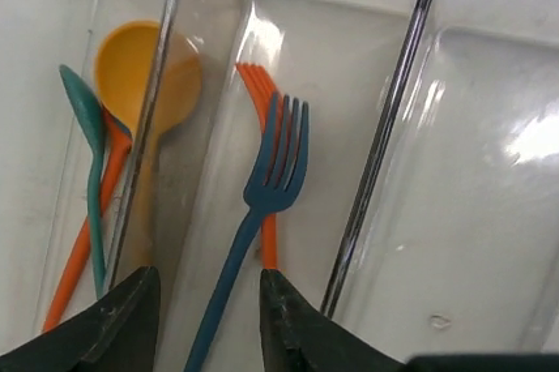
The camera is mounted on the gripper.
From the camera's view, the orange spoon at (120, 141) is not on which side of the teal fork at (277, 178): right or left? right
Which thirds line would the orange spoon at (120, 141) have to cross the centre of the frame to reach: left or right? right
